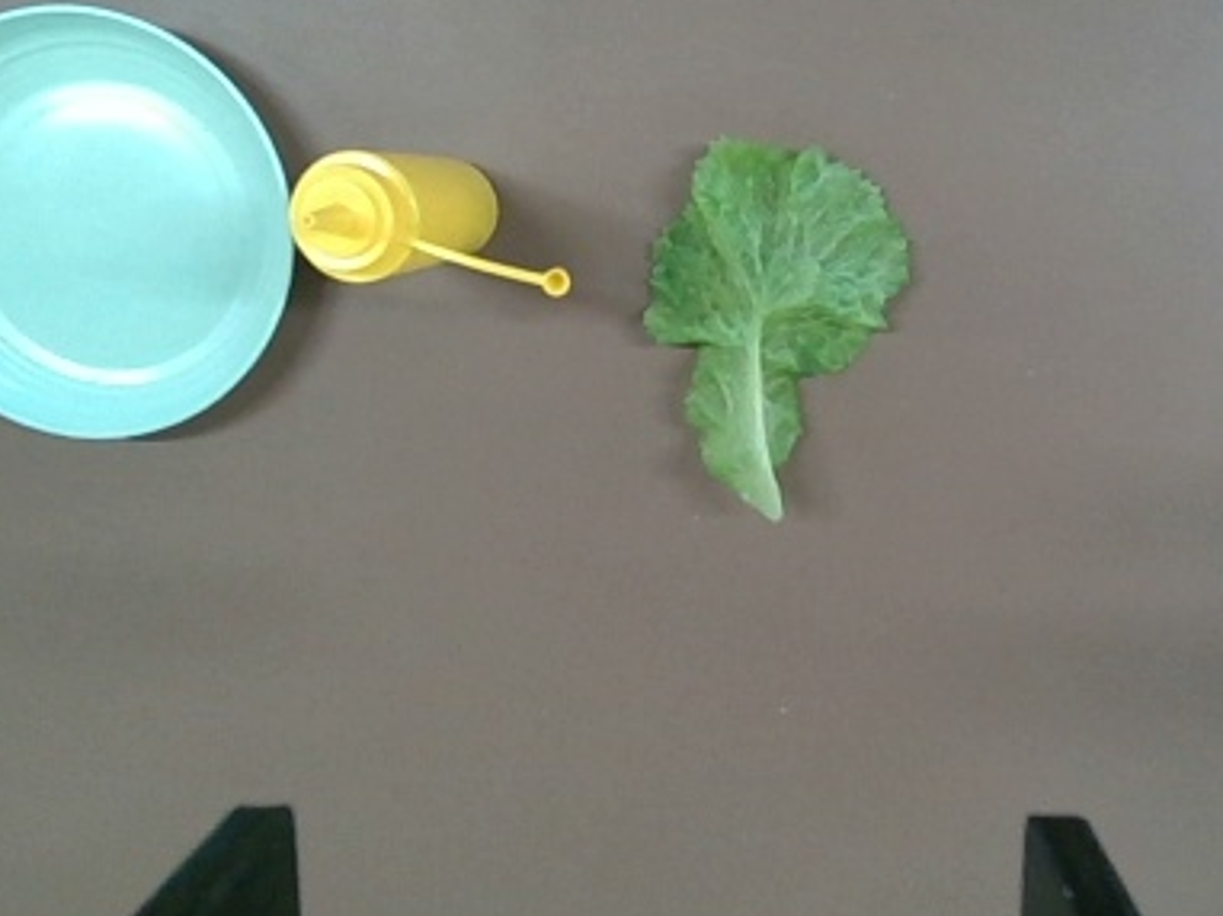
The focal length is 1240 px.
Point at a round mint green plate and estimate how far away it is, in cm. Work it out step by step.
Pixel: (75, 180)
Edge pixels: (78, 8), (78, 437)
Apparent span = 437 - 8 = 429 px
Physical span ~ 19.8 cm
Distance = focal length * physical span / apparent span = 1240 * 19.8 / 429 = 57.2 cm
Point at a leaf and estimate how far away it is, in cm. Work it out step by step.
Pixel: (785, 257)
Edge pixels: (692, 422), (837, 165)
Apparent span = sqrt((837 - 692)**2 + (422 - 165)**2) = 295 px
Physical span ~ 13.7 cm
Distance = focal length * physical span / apparent span = 1240 * 13.7 / 295 = 57.6 cm
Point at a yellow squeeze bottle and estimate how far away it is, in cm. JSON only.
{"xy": [372, 212], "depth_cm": 43.7}
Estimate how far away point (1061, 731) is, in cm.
62.8
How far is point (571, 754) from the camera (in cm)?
63.5
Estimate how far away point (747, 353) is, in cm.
57.6
